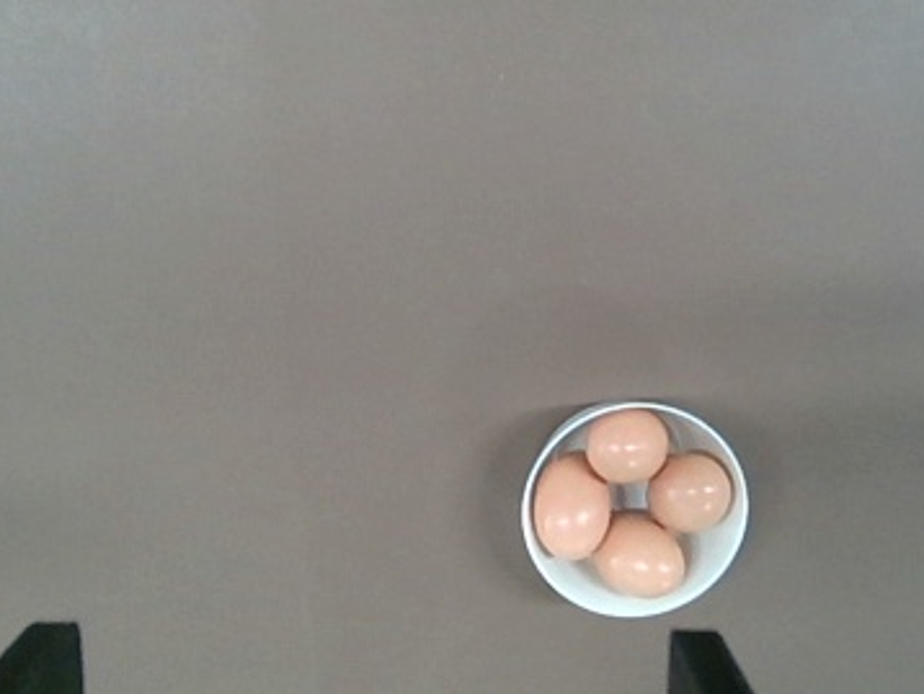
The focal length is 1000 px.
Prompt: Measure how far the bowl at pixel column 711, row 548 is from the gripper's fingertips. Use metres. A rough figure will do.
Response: 0.40 metres

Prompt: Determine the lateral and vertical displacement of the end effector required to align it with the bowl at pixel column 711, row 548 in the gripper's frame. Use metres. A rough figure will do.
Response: right 0.15 metres and down 0.12 metres

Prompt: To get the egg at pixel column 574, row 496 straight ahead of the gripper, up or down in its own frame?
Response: down

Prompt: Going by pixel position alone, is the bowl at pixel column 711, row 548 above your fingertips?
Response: yes

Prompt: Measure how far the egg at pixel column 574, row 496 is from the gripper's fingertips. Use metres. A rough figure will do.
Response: 0.37 metres

